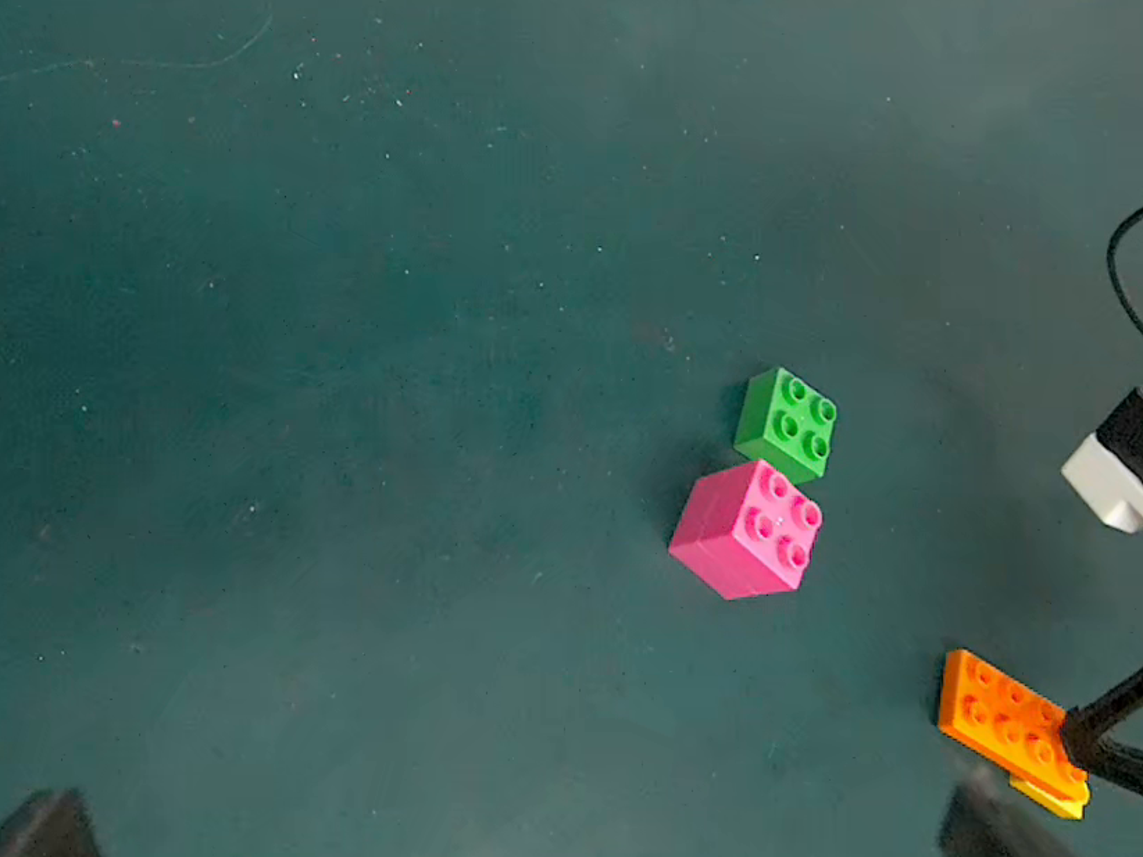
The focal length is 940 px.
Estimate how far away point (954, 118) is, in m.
0.517
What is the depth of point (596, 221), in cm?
37.3
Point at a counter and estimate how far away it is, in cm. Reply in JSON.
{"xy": [71, 245], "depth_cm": 27.7}
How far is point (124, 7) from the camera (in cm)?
30.8
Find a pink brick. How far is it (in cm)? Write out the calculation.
Pixel: (752, 529)
Edge pixels: (721, 596), (774, 469)
Size in the image = √((774 − 721)² + (596 − 469)²) = 138 px
Physical size ≈ 4.9 cm
Distance from the camera = focal length × physical size / size in the image = 940 × 4.9 / 138 = 33.4 cm
